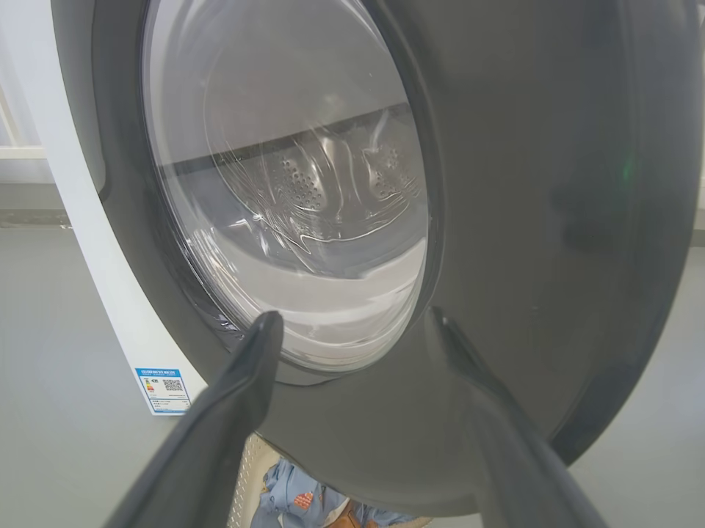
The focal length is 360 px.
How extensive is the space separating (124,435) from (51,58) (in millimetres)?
538

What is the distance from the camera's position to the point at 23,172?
1234 millimetres

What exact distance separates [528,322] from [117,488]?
24.61 inches

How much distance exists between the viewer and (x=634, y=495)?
0.516 metres

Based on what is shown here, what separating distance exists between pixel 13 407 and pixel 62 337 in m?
0.179

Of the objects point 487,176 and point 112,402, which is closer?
point 487,176

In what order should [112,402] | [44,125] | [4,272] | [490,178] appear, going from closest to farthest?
[490,178]
[44,125]
[112,402]
[4,272]

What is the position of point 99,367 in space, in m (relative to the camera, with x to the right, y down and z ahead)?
(-0.484, 0.198, 0.699)

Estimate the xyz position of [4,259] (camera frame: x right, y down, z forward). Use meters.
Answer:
(-1.002, -0.014, 1.030)

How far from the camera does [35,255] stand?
1054 millimetres

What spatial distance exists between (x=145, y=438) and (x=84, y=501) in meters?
0.107

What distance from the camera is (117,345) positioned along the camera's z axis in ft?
2.458

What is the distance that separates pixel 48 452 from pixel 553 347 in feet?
2.393

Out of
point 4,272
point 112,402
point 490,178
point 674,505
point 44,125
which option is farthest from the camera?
point 4,272

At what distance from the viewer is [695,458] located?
564mm

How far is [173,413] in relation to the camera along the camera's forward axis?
0.585 m

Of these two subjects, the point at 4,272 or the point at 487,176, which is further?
the point at 4,272

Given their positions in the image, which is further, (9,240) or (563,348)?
(9,240)

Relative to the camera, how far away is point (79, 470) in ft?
1.739

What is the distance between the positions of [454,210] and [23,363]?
2.988 feet

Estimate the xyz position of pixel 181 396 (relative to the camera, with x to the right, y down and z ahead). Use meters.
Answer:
(-0.264, 0.205, 0.566)

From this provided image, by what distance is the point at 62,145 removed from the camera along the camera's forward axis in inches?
14.64

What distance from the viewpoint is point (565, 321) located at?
0.117 metres
